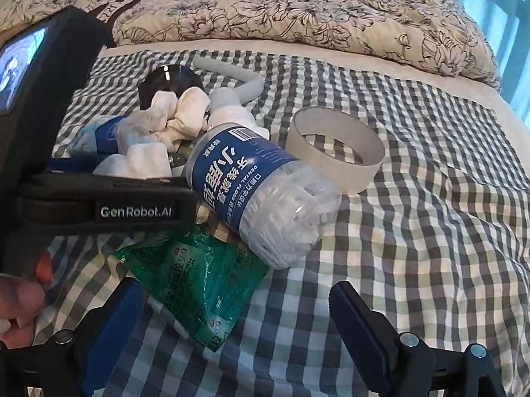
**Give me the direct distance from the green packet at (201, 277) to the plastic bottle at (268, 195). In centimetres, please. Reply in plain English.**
The plastic bottle at (268, 195) lies at a distance from the green packet at (201, 277) of about 5.5 cm.

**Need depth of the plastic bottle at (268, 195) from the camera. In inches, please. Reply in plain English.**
The distance between the lens and the plastic bottle at (268, 195) is 5.6 in.

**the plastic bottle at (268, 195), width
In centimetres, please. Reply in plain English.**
The width of the plastic bottle at (268, 195) is 5.4 cm.

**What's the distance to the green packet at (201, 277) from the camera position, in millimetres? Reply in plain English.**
The green packet at (201, 277) appears at a camera distance of 138 mm.

